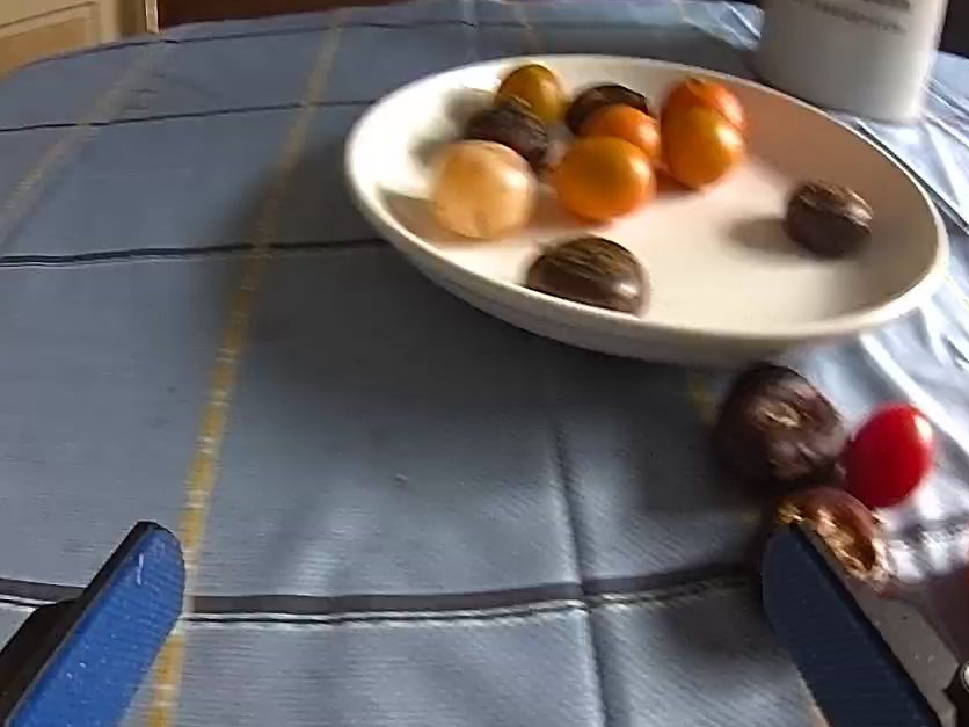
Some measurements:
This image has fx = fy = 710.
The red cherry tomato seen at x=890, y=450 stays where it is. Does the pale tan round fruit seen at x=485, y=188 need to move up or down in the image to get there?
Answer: down
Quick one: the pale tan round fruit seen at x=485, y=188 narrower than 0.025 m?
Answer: no
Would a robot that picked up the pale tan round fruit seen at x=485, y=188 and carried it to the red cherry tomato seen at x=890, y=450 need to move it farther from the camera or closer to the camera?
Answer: closer
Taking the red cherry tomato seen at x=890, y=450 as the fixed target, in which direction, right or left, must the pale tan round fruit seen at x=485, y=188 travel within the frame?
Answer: right
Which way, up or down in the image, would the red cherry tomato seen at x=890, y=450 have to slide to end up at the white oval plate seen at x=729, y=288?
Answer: up
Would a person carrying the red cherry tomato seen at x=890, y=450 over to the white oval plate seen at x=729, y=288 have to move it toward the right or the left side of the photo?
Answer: left
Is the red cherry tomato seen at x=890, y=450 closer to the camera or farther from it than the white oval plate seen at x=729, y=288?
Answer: closer
